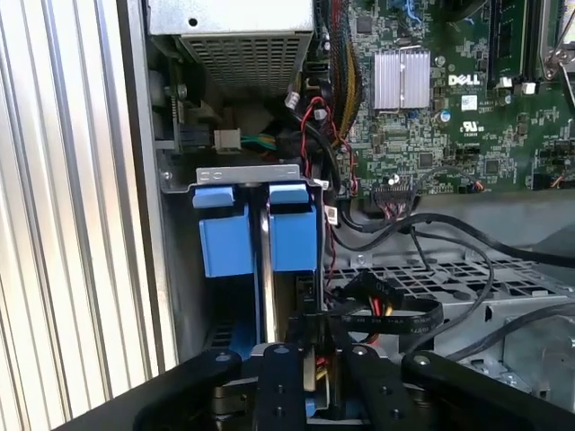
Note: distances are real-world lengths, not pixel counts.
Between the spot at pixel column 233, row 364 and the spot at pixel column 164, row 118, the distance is eleven centimetres.
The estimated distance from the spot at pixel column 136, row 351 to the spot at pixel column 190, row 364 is twenty-six centimetres.
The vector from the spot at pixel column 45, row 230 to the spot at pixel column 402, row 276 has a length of thirty centimetres.
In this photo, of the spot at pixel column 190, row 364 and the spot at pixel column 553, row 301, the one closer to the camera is the spot at pixel column 190, row 364.
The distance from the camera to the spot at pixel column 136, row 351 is thirty-two centimetres.
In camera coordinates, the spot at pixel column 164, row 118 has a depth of sixteen centimetres.
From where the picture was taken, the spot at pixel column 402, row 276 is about twenty-nine centimetres away.
